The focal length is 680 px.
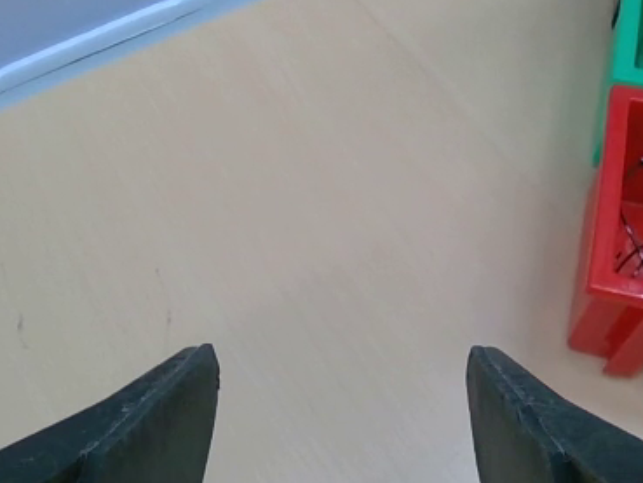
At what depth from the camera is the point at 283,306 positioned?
366 mm

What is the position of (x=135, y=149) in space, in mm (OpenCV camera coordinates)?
(-114, -56, 432)

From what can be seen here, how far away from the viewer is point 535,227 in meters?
0.380

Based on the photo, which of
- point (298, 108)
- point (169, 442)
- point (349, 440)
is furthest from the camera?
point (298, 108)

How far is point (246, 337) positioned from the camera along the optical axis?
35.8 centimetres

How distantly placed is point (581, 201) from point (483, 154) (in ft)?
0.210

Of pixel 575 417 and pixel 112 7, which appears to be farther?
pixel 112 7

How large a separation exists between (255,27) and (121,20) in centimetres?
9.5

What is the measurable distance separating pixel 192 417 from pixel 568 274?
11.20 inches

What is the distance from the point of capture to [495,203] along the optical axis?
1.281ft

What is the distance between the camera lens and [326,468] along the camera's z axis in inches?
12.53

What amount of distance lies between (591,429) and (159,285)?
0.314 metres

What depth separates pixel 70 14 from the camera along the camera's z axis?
18.73 inches

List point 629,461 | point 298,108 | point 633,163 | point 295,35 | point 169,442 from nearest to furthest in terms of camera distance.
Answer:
point 629,461 < point 169,442 < point 633,163 < point 298,108 < point 295,35

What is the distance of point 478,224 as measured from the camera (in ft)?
1.260

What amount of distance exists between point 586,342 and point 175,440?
26.5 cm

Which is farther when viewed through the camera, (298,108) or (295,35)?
(295,35)

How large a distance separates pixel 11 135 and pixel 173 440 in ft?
1.260

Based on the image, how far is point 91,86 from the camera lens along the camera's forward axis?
46.3cm

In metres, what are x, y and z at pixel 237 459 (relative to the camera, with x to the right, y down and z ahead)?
(-0.040, 0.105, 0.324)

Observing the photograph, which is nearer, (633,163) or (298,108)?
(633,163)

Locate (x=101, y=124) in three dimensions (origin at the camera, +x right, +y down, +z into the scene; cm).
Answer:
(-13.8, -7.3, 44.4)

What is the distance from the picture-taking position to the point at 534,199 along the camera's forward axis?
39.0 centimetres
